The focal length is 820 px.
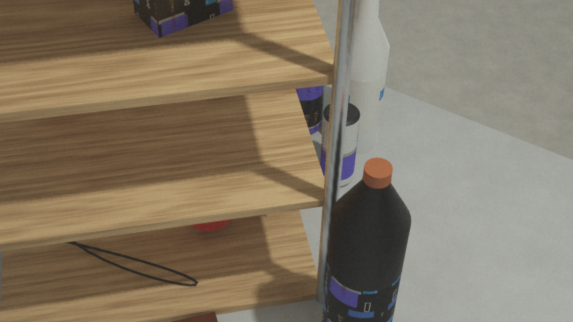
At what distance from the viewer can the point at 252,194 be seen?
3.198 ft

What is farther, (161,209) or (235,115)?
(235,115)

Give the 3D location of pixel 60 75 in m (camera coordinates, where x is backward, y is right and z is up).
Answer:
(-0.829, -0.227, 0.086)

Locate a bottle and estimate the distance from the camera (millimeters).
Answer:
(366, 251), 885 millimeters

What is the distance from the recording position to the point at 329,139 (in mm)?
897

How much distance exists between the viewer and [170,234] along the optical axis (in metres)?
1.17

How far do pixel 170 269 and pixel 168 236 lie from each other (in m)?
0.06

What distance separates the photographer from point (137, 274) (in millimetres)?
1122

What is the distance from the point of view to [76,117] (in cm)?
106.3

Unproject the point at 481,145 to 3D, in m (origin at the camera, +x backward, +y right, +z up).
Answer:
(-1.331, 0.315, 0.025)

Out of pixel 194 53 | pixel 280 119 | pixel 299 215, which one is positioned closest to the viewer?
pixel 194 53

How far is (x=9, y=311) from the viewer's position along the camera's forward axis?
1.08 metres

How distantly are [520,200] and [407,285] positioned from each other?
0.808 ft

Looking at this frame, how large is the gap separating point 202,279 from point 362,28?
414mm

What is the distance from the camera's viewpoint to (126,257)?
1.14m

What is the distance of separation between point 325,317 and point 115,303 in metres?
0.28

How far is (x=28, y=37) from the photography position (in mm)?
872

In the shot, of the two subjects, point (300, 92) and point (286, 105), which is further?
point (300, 92)
